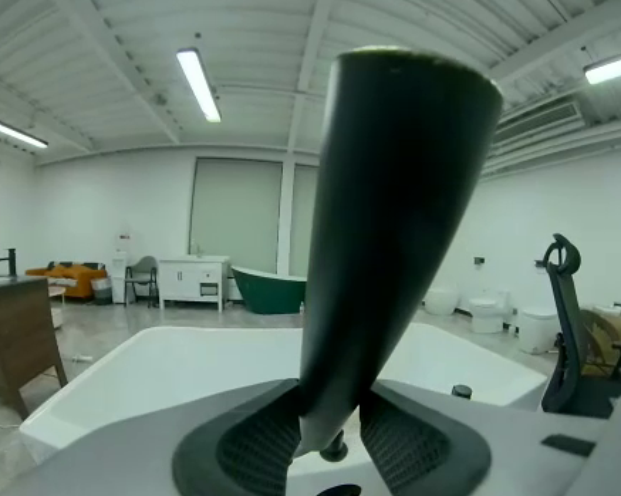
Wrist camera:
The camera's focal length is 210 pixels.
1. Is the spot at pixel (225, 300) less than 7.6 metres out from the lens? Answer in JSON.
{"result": true}
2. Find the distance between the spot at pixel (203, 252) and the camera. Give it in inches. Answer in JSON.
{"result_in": 140.5}
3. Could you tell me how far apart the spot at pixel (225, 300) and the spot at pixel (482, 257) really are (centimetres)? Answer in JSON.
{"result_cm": 442.4}
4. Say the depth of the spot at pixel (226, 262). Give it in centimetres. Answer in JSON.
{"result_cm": 334.6}
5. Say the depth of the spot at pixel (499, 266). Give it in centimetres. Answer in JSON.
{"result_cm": 274.8}
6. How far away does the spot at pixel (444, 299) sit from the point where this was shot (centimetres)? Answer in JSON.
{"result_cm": 335.9}
